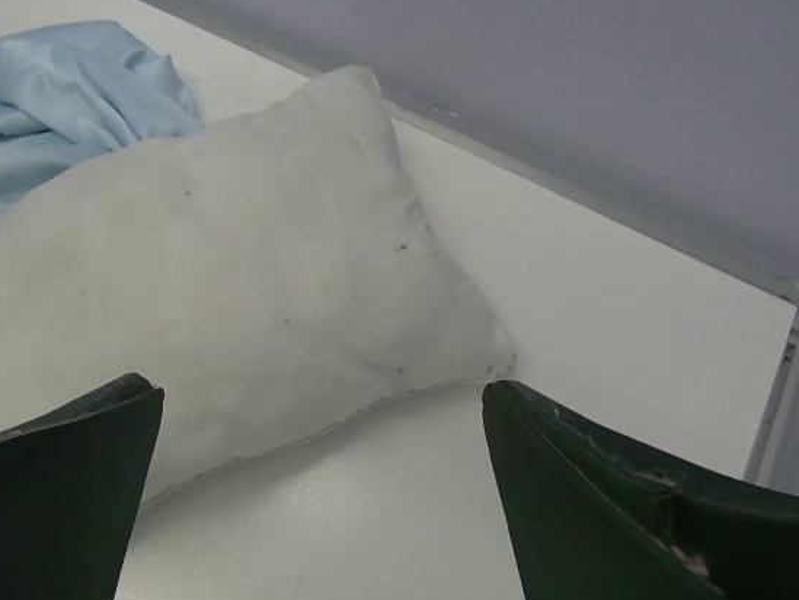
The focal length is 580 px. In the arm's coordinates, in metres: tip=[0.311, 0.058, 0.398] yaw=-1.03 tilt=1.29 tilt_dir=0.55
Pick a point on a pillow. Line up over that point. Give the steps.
Pillow: pixel (253, 264)
Spot straight below the gripper: (329, 518)
Error right in the image ~ -0.054 m
Error up in the image ~ 0.157 m
Image right, in the arm's axes = (cos(yaw), sin(yaw)) = (cos(-1.03), sin(-1.03)) = (0.515, -0.857)
Image up, in the arm's axes = (-sin(yaw), cos(yaw)) = (0.857, 0.515)
Move = error right * image right + error up * image up = -0.054 * (0.515, -0.857) + 0.157 * (0.857, 0.515) = (0.107, 0.127) m
New position = tip + move = (0.311, 0.058) + (0.107, 0.127) = (0.418, 0.185) m
Length of the move = sqrt(0.107**2 + 0.127**2) = 0.166 m
Lined up to begin with (within 0.02 m)? 0.166 >= 0.02, so no
